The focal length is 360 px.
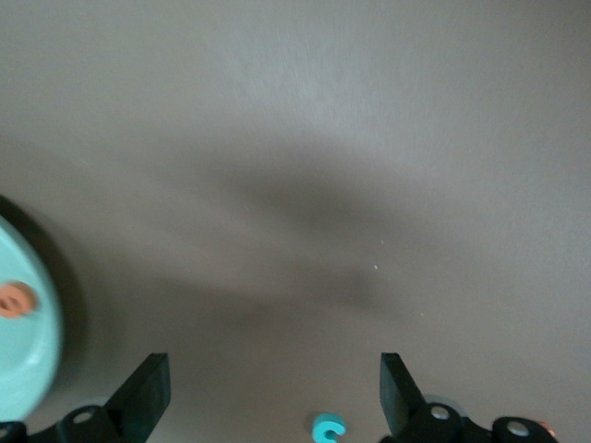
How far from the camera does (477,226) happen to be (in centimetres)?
22.9

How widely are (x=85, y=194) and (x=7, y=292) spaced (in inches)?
3.51

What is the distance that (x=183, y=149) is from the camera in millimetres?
225

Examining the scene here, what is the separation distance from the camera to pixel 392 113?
214mm

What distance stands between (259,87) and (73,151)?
12.8cm

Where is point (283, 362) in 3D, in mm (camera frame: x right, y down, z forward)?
(-10, 100, 260)

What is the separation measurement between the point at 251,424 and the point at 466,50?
0.30m

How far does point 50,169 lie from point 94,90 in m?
0.06

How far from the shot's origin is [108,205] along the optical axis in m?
0.24

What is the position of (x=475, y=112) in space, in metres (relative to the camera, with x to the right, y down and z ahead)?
(0.105, -0.068, 0.211)

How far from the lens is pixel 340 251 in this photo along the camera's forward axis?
237 millimetres

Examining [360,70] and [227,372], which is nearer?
[360,70]

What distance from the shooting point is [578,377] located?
25.3 centimetres

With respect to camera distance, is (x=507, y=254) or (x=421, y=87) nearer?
(x=421, y=87)

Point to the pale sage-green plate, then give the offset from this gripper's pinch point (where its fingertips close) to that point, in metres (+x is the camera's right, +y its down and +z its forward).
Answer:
(23, 354), offset (-0.190, 0.032, 0.094)

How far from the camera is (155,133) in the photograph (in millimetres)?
224

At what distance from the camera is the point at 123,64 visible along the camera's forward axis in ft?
0.70

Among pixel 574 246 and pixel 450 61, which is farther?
pixel 574 246
